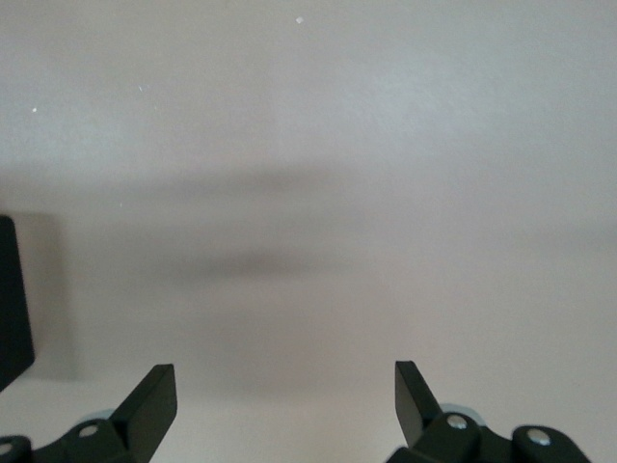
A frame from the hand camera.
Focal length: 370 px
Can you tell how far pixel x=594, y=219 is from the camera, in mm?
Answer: About 426 mm.
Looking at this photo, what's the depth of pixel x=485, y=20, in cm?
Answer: About 38.6 cm.
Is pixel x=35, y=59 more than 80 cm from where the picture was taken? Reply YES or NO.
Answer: NO.
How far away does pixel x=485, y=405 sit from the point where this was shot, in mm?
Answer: About 497 mm.
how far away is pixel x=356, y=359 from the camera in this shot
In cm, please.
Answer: About 49.6 cm.
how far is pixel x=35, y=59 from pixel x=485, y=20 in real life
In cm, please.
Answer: About 50.9 cm.
